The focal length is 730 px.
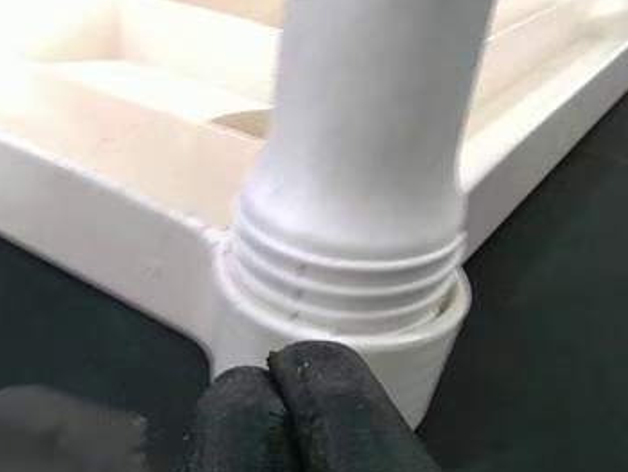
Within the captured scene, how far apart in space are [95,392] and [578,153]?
0.808 feet

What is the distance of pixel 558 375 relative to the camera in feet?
0.61

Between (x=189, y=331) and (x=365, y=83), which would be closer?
(x=365, y=83)

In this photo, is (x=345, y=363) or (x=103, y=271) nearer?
(x=345, y=363)

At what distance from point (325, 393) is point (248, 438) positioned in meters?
0.01

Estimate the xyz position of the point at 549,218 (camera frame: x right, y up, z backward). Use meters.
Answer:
(0.083, 0.005, -0.267)

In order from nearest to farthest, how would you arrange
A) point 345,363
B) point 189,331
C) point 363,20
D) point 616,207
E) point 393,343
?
point 345,363, point 363,20, point 393,343, point 189,331, point 616,207

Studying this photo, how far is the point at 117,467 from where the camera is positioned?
5.44 inches

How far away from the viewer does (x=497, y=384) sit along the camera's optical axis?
0.591ft

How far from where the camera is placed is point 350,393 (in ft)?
0.26

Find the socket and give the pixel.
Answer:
(343, 302)

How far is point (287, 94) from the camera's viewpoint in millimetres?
125

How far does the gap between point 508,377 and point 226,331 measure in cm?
7.9

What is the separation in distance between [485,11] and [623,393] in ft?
0.37

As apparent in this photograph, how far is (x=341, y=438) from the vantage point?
70 mm

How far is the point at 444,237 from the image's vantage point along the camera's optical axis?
0.14m

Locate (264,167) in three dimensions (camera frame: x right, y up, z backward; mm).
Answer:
(-9, 12, -132)

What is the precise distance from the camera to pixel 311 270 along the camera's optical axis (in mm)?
127
